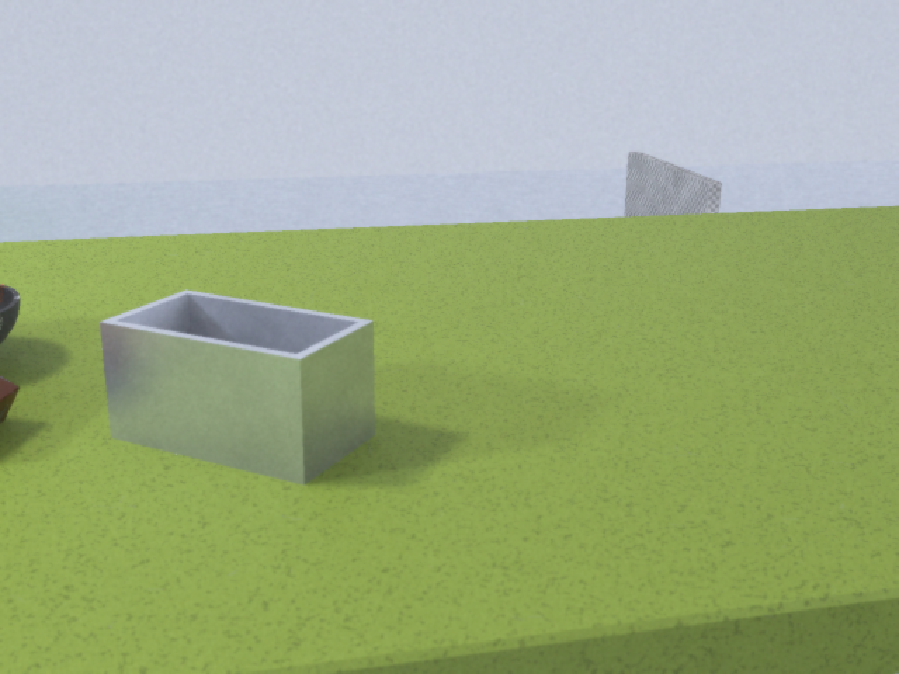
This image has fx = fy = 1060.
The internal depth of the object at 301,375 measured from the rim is 4.2cm.
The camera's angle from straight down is 72 deg.
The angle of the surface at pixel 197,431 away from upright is 0 deg.
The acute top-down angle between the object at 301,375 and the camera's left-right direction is 26 deg.
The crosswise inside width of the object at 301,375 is 4.1cm.
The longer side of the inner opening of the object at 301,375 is 8.0cm.
